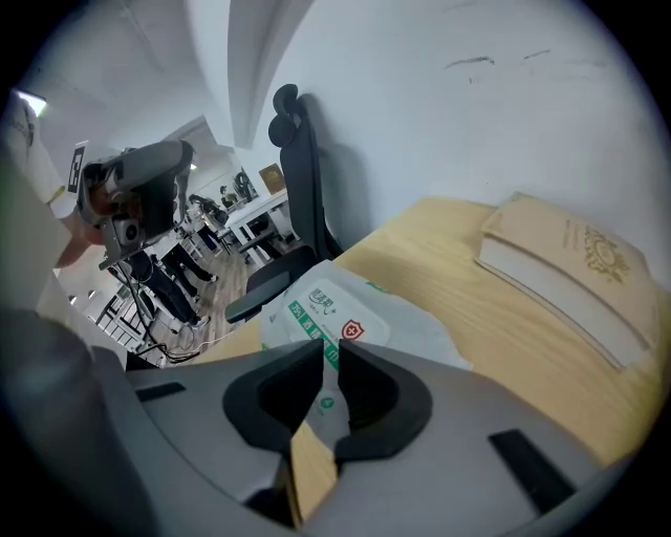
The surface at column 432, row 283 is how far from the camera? 16.8 cm.
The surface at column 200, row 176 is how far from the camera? 392.9 cm.
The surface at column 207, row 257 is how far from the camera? 361.3 cm.
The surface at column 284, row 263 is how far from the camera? 86.7 cm.
